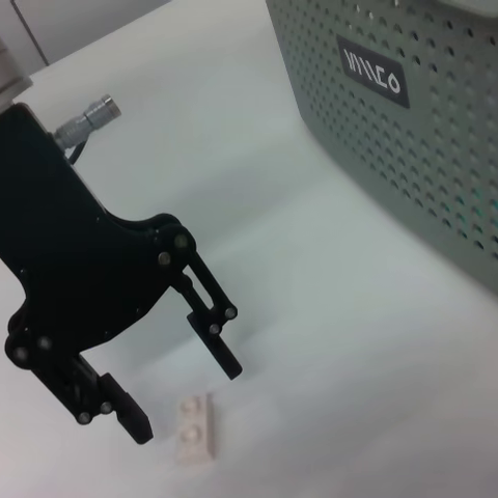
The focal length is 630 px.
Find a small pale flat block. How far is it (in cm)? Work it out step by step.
Location: (197, 429)
Endpoints: (193, 395), (197, 463)
Apparent span = √((197 - 193)² + (463 - 395)²) = 68 px
Real span ≈ 3.2 cm
Depth = focal length × real span / apparent span = 630 × 3.2 / 68 = 29.6 cm
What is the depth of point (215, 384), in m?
0.32
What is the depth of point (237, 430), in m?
0.30
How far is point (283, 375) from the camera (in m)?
0.31
